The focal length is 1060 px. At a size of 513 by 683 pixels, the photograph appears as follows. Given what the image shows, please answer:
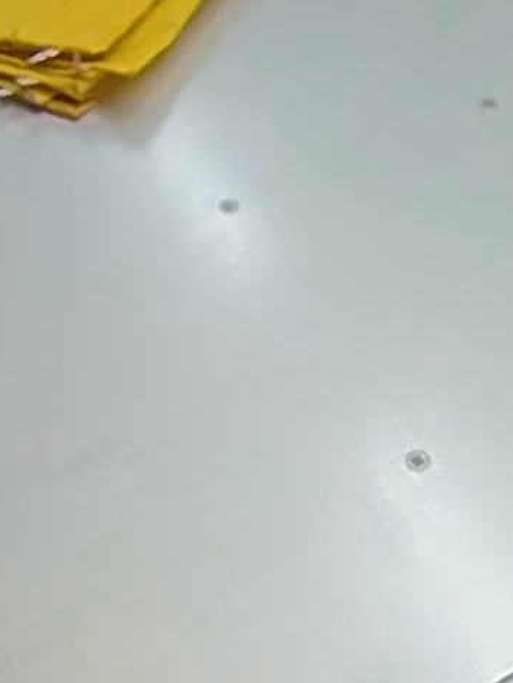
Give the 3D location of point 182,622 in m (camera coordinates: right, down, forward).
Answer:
(-0.037, 0.142, 0.557)

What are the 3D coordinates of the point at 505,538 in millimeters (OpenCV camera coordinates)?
(131, 104, 562)

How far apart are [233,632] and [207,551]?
49mm

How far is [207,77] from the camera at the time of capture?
0.821 metres

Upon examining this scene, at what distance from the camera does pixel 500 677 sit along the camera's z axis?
0.517m

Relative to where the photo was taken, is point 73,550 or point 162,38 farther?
point 162,38

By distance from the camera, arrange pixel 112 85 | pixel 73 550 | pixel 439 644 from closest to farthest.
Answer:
pixel 439 644 → pixel 73 550 → pixel 112 85

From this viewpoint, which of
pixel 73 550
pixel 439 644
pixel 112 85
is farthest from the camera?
pixel 112 85

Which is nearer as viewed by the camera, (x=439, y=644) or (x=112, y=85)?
(x=439, y=644)

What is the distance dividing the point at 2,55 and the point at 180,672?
50.2cm

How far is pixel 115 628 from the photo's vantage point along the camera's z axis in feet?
1.821

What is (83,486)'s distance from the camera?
61.4 cm

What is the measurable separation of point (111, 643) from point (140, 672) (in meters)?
0.022

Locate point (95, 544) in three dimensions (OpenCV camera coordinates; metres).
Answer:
(-0.086, 0.108, 0.588)

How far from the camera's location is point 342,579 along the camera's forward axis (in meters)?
0.563

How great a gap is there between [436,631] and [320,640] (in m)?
0.058

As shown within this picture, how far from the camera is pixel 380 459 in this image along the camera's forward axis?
602 millimetres

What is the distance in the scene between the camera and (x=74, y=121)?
0.807 m

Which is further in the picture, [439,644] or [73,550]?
[73,550]

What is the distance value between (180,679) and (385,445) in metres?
0.168

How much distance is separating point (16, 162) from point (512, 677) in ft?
1.696

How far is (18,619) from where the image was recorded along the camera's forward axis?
0.559 meters

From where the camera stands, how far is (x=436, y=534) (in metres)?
0.572
